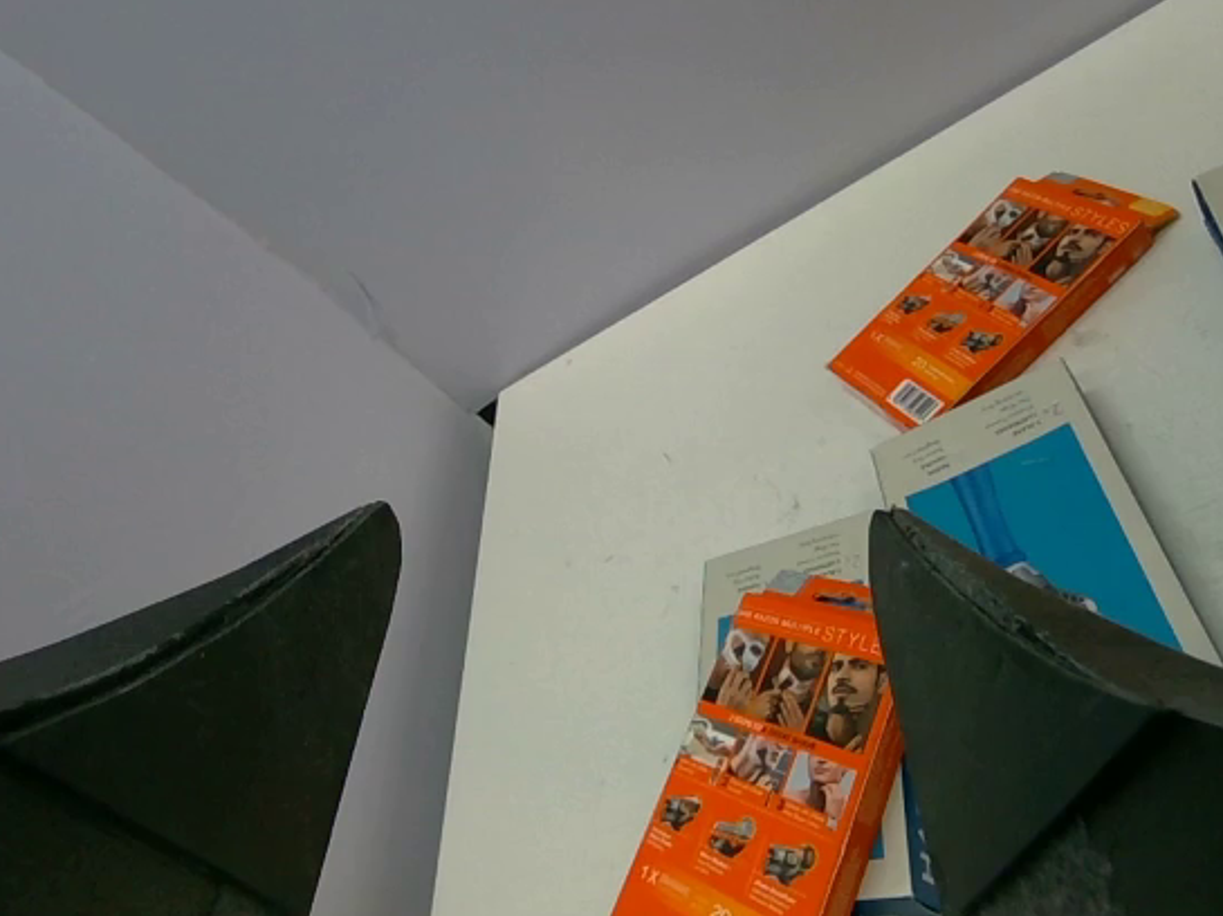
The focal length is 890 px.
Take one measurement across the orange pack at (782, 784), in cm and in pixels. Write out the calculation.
True size ≈ 10.0 cm
Edges: (681, 743), (878, 824)
Size in pixels = sqrt((878 - 681)^2 + (824 - 743)^2) = 213 px
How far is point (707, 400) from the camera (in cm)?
66.4
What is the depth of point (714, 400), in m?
0.658
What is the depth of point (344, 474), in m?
0.707
